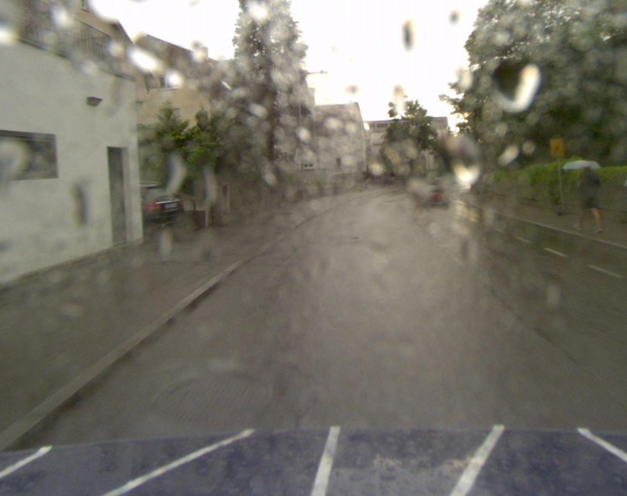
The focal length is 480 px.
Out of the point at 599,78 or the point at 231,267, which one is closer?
the point at 231,267

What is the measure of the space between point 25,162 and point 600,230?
1415 cm

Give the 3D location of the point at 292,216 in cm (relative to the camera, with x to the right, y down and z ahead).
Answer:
(-85, -137, 2004)

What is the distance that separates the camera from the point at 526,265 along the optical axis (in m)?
8.77

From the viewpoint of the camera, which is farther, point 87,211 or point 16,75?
point 87,211

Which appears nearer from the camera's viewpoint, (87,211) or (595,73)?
(87,211)

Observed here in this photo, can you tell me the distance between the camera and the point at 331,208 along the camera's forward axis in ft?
83.0

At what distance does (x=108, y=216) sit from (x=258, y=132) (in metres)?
25.1

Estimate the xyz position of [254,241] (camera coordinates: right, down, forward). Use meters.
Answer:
(-1.54, -0.21, 12.79)

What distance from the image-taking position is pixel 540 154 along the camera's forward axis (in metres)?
32.2

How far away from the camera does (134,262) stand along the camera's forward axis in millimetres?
9589

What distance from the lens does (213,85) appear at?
3562cm

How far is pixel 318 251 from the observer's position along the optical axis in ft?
36.8

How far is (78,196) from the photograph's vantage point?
29.2 feet

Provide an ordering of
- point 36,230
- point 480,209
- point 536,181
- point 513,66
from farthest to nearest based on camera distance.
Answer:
point 513,66 > point 480,209 > point 536,181 > point 36,230

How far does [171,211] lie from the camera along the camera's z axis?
12938 millimetres

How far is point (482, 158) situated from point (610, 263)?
86.5 feet

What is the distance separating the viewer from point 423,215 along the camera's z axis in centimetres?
2007

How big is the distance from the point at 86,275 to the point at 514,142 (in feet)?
109

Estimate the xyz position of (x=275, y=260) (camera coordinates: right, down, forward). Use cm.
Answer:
(-75, 22, 1000)

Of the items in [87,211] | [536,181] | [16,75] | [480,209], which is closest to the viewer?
[16,75]

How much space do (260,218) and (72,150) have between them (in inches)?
405

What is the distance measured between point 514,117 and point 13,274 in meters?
31.5
